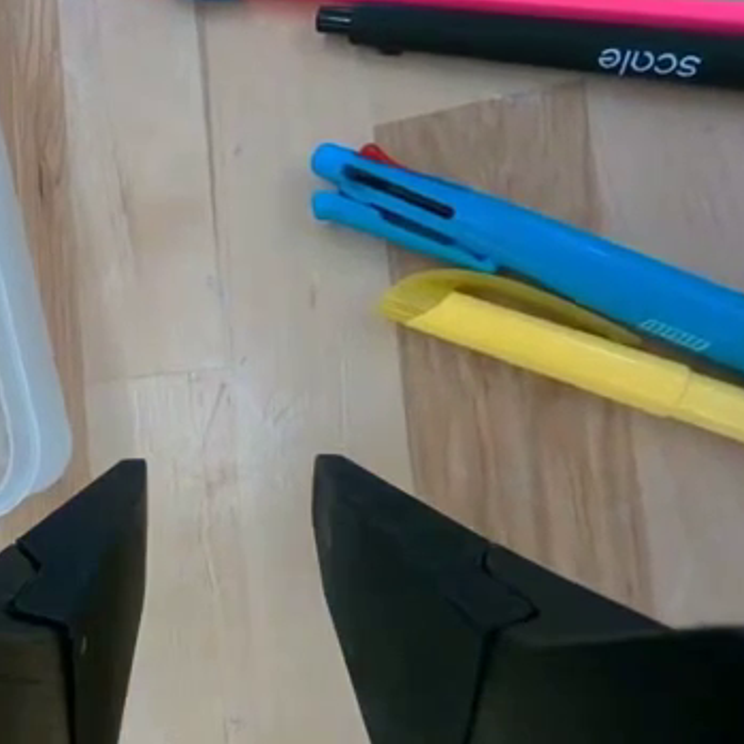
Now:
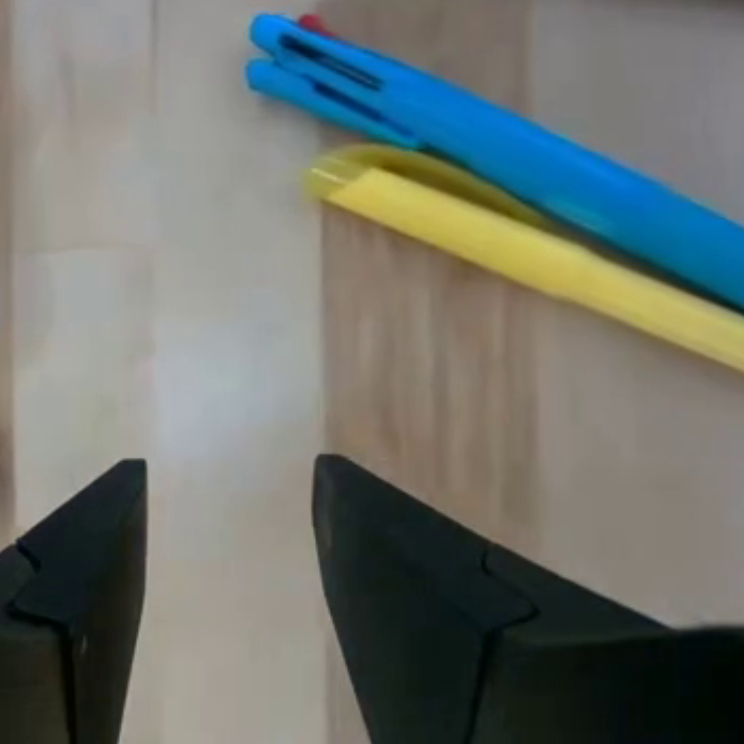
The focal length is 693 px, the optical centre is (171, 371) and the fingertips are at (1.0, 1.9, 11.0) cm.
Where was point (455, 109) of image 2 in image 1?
[529, 233]
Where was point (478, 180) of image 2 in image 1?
[560, 300]
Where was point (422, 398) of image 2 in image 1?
[522, 519]
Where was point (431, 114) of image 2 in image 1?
[505, 238]
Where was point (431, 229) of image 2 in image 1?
[517, 352]
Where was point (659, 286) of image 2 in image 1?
out of view
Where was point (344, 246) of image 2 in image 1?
[425, 369]
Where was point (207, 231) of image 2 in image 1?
[282, 357]
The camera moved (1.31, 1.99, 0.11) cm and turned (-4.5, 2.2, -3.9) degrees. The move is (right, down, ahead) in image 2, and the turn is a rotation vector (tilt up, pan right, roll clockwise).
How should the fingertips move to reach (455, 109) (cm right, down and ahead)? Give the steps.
In image 1: (529, 233)
Lens distortion: small
With the camera's turn undone = (529, 233) rotated by (4.5, -2.2, 3.9) degrees = (512, 203)
Parallax in y = 203 − 109 = 94 px
Pixels from centre = 203 − 371 = -168 px
Depth = (focal length × move down − pixels from centre × move ahead) / parallax = (693 × 1.99 − (-168) × 0.11) / 94 = (1379.07 − (-18.48)) / 94 = 1397.55 / 94 = 14.9 cm
Right of the camera = (x − centre x) × depth / focal length = (455 − 171) × 14.9 / 693 = 6.1 cm
Down from the camera = (y − centre y) × depth / focal length = (109 − 371) × 14.9 / 693 = -5.6 cm
Offset = (right, down, depth) − fingertips = (6.1, -5.6, 14.9) − (1.0, 1.9, 11.0) = (5.1, -7.5, 3.9) cm
Between the fingers? no
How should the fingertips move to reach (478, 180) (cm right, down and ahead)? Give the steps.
In image 1: (560, 300)
Lens distortion: small
With the camera's turn undone = (560, 300) rotated by (4.5, -2.2, 3.9) degrees = (535, 272)
Parallax in y = 272 − 180 = 92 px
Pixels from centre = 272 − 371 = -99 px
Depth = (focal length × move down − pixels from centre × move ahead) / parallax = (693 × 1.99 − (-99) × 0.11) / 92 = (1379.07 − (-10.89)) / 92 = 1389.96 / 92 = 15.1 cm
Right of the camera = (x − centre x) × depth / focal length = (478 − 171) × 15.1 / 693 = 6.7 cm
Down from the camera = (y − centre y) × depth / focal length = (180 − 371) × 15.1 / 693 = -4.2 cm
Offset = (right, down, depth) − fingertips = (6.7, -4.2, 15.1) − (1.0, 1.9, 11.0) = (5.7, -6.1, 4.1) cm
Between the fingers? no
